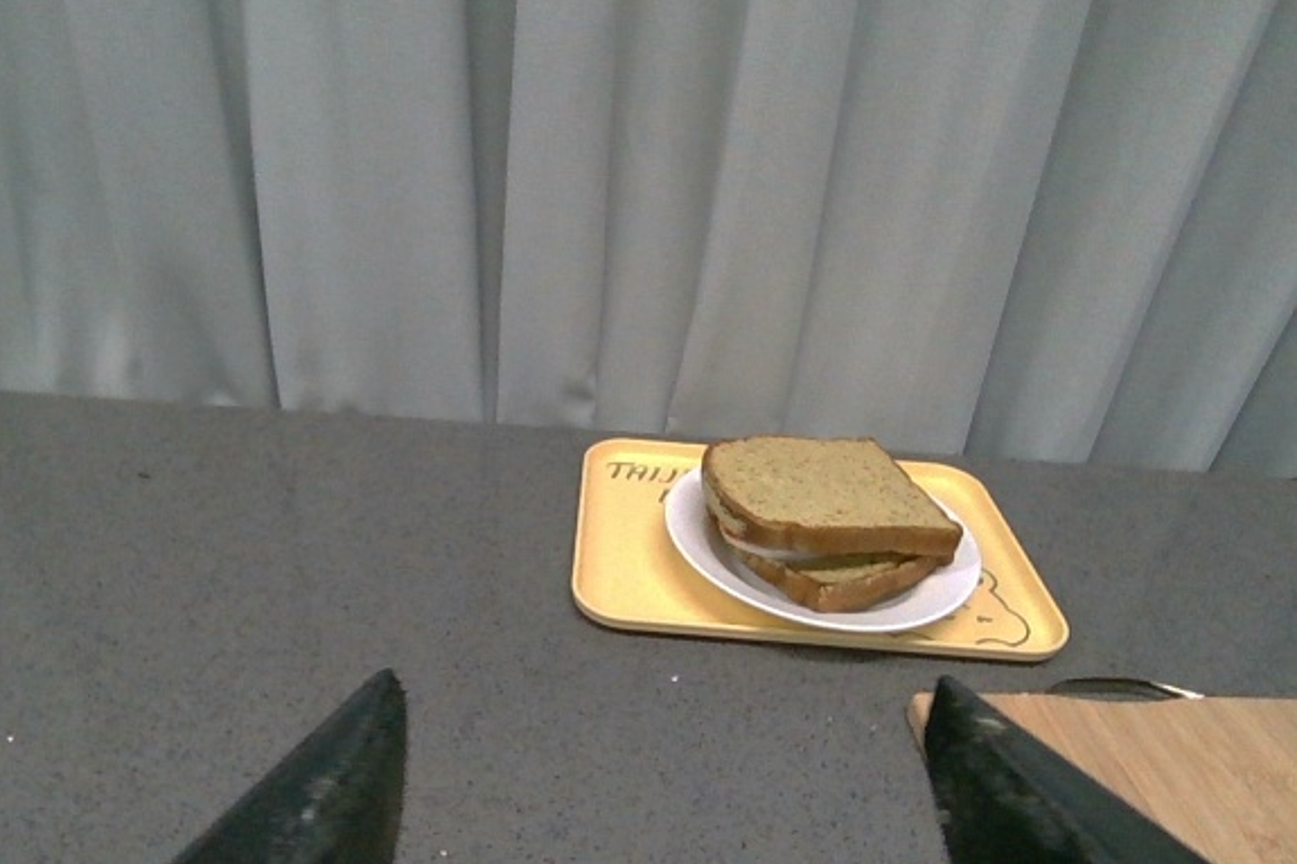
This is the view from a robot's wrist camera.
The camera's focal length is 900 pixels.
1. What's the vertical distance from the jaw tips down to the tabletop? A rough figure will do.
27 cm.
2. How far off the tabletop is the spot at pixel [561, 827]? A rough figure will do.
0 cm.
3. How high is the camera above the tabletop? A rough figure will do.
34 cm.
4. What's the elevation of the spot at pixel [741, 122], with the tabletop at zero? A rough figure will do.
26 cm.
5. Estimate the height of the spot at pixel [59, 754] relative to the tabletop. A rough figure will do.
0 cm.
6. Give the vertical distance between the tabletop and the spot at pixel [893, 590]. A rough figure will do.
2 cm.
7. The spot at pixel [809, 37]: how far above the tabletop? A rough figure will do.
31 cm.
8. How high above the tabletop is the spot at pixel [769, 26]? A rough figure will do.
31 cm.
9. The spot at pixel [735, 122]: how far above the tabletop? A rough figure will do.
26 cm.
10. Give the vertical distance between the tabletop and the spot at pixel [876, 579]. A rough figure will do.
3 cm.
